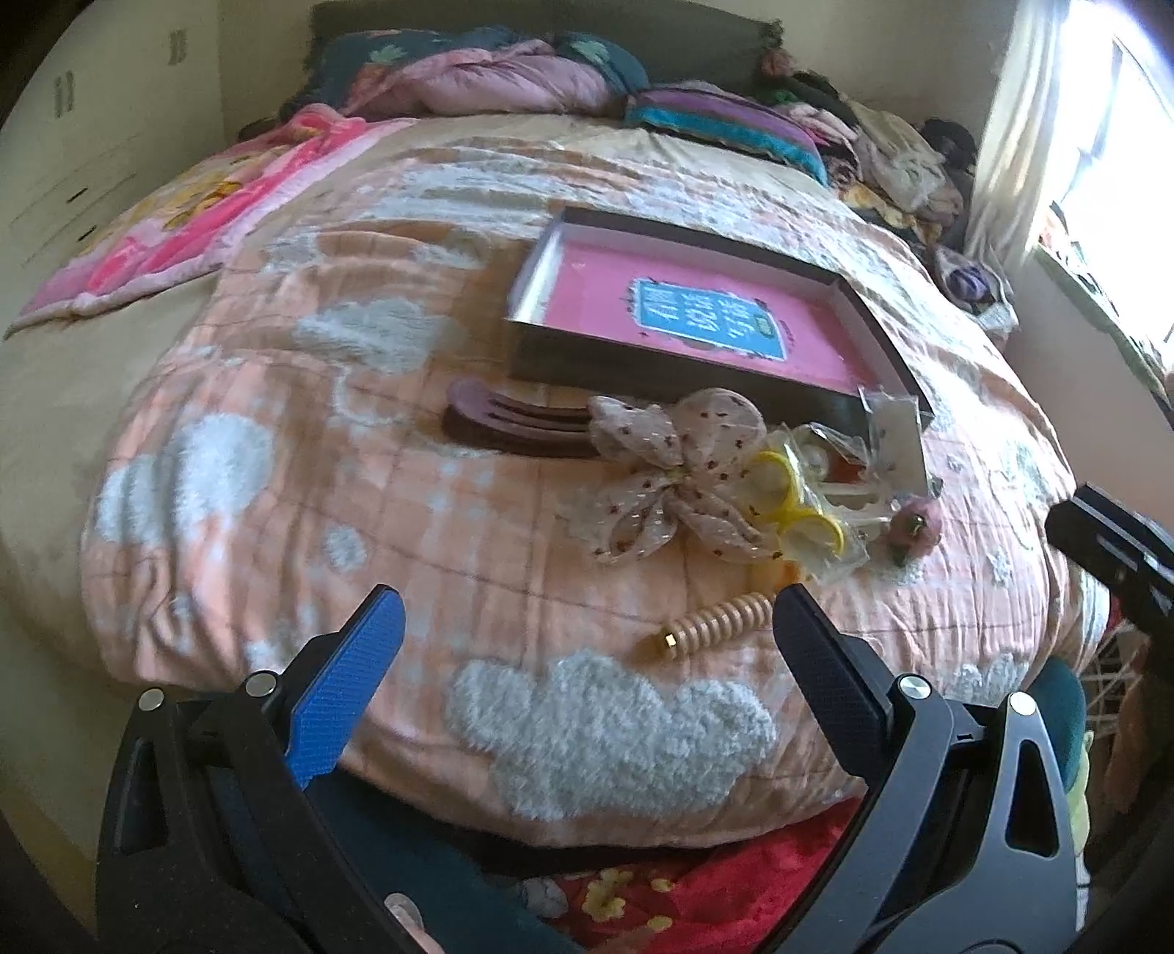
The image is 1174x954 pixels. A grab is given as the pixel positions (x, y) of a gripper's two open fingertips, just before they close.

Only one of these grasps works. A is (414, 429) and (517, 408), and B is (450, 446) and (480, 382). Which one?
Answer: B

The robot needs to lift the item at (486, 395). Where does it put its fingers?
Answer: [[477, 450], [492, 384]]

